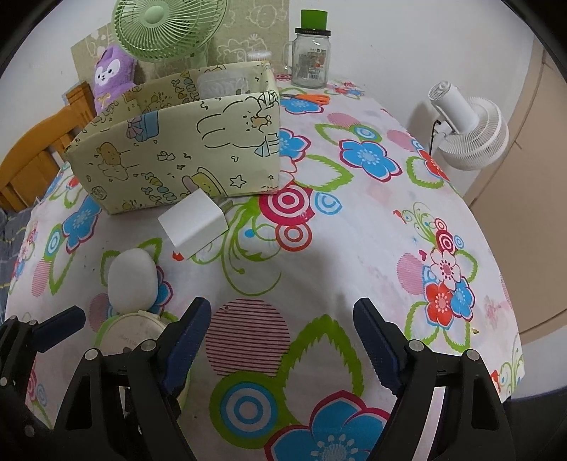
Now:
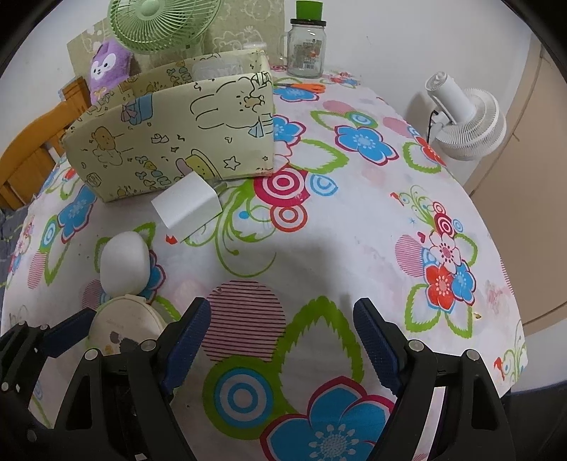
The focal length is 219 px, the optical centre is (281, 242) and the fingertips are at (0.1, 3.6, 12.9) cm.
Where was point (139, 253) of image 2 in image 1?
[147, 270]
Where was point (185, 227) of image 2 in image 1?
[192, 245]
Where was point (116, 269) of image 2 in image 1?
[124, 284]
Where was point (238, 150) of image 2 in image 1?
[244, 169]
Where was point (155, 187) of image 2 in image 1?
[161, 202]
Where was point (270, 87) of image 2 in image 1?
[276, 105]
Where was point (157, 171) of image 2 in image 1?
[163, 187]
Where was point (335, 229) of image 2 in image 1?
[339, 249]
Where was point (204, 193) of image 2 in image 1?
[211, 212]
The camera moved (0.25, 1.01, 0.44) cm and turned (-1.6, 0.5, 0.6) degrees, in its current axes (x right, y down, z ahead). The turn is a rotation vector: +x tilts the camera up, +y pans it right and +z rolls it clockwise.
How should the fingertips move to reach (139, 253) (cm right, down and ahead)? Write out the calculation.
Match in image 1: (147, 270)
Lens distortion: too large to triangulate
Depth by eye: about 13.6 cm
Right of the camera: about -10.5 cm
Down from the camera: about 0.8 cm
Offset = (right, down, depth) - fingertips = (-10.5, 0.8, 13.6) - (0.1, 3.6, 12.9) = (-10.6, -2.8, 0.7) cm
Between the fingers? no
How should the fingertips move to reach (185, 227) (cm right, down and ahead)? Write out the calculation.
Match in image 1: (192, 245)
Lens distortion: too large to triangulate
Depth by eye: about 15.4 cm
Right of the camera: about -7.3 cm
Down from the camera: about -1.2 cm
Offset = (right, down, depth) - fingertips = (-7.3, -1.2, 15.4) - (0.1, 3.6, 12.9) = (-7.4, -4.8, 2.5) cm
Between the fingers? no
